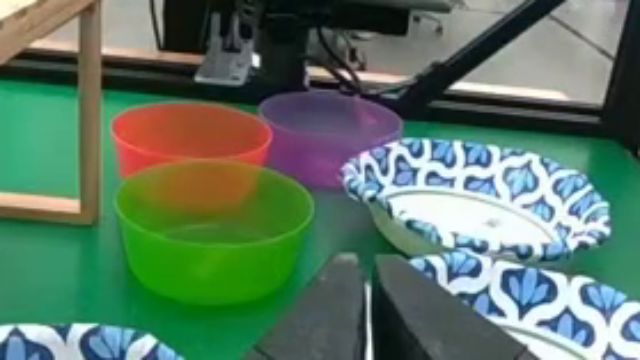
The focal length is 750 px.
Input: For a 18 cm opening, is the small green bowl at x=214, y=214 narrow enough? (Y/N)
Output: Y.
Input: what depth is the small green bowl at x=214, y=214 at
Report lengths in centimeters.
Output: Around 50 cm.
